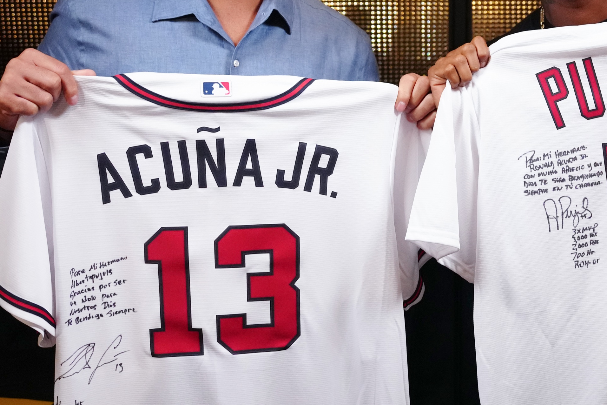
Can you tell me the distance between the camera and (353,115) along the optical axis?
1.54 meters

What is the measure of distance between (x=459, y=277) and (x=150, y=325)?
0.82m

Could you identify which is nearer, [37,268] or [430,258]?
[37,268]

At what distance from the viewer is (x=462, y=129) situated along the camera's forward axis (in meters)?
1.55

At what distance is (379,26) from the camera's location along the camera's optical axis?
2685 millimetres

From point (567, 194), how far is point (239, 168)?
554 millimetres

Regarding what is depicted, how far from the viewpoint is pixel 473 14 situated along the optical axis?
261 centimetres

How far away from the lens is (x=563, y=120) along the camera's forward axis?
4.86 feet

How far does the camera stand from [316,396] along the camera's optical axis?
155cm

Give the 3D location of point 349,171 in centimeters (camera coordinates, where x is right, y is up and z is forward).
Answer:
(8, 5, 154)

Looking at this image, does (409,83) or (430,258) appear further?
(430,258)

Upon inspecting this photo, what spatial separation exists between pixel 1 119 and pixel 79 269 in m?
0.29

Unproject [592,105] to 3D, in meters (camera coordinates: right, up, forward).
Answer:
(0.49, 0.16, 1.47)

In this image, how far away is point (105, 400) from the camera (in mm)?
1540

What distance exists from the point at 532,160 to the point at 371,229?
0.30 m

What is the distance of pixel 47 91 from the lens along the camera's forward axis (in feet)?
4.97

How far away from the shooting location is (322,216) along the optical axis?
5.06 feet

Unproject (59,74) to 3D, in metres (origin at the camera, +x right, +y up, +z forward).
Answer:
(-0.39, 0.21, 1.51)

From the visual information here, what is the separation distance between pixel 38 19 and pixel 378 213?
66.8 inches

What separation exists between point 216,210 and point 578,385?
0.67 meters
